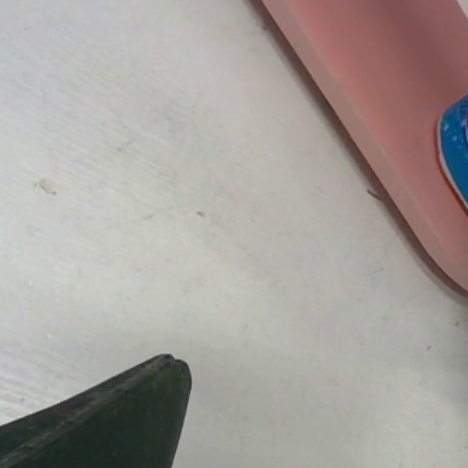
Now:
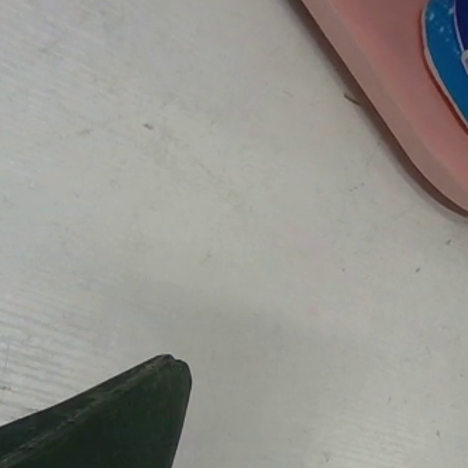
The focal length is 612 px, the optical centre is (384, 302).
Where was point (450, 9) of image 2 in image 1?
[462, 121]
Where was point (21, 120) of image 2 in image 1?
[98, 206]
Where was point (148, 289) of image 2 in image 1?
[192, 354]
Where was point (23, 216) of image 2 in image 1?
[93, 286]
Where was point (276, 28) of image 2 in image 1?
[312, 134]
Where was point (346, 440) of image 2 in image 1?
out of view
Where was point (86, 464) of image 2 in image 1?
on the gripper
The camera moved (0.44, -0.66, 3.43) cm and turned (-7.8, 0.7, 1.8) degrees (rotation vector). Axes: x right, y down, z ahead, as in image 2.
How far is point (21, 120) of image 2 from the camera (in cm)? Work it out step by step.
Match in image 1: (98, 206)
Lens distortion: small
Corrected for the turn = (98, 206) rotated by (7.8, -0.7, -1.8) degrees = (76, 127)
Parallax in x = 76 - 21 = 55 px
Pixels from centre = 76 - 384 = -308 px
Depth = (focal length × move right - pixels from centre × move ahead) / parallax = (612 × 0.44 - (-308) × 3.43) / 55 = (269.28 - (-1056.44)) / 55 = 1325.72 / 55 = 24.1 cm
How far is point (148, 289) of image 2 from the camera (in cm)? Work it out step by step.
Match in image 1: (192, 354)
Lens distortion: small
Corrected for the turn = (192, 354) rotated by (7.8, -0.7, -1.8) degrees = (185, 277)
Parallax in x = 185 - 148 = 37 px
Pixels from centre = 185 - 384 = -199 px
Depth = (focal length × move right - pixels from centre × move ahead) / parallax = (612 × 0.44 - (-199) × 3.43) / 37 = (269.28 - (-682.57)) / 37 = 951.85 / 37 = 25.7 cm
